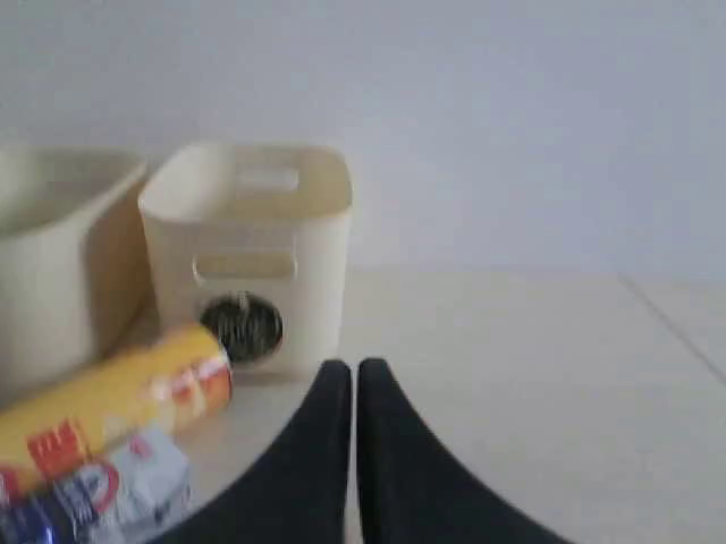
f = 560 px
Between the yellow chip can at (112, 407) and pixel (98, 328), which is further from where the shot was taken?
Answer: pixel (98, 328)
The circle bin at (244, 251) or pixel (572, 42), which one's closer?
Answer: the circle bin at (244, 251)
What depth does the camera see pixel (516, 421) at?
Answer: 45.0cm
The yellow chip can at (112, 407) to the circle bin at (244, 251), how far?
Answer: 13.9cm
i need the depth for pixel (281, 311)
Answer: 46.2cm
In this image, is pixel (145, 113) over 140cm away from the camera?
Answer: nope
